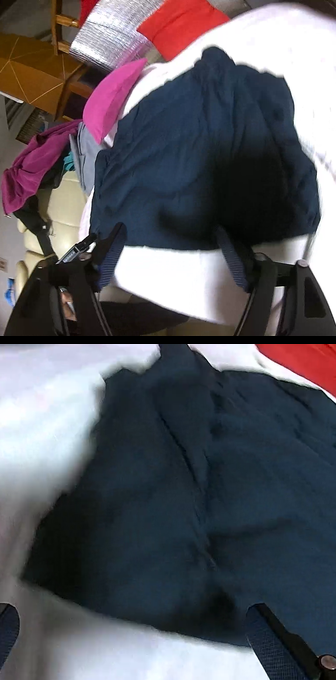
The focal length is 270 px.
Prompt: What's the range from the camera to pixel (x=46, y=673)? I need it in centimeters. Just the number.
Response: 12.0

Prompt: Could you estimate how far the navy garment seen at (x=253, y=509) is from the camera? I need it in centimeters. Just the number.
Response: 16.5

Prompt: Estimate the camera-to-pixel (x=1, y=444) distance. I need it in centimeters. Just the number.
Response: 19.6

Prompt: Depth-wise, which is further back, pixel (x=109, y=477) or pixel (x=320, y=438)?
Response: pixel (x=320, y=438)

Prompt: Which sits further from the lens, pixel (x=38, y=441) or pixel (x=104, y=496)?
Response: pixel (x=38, y=441)

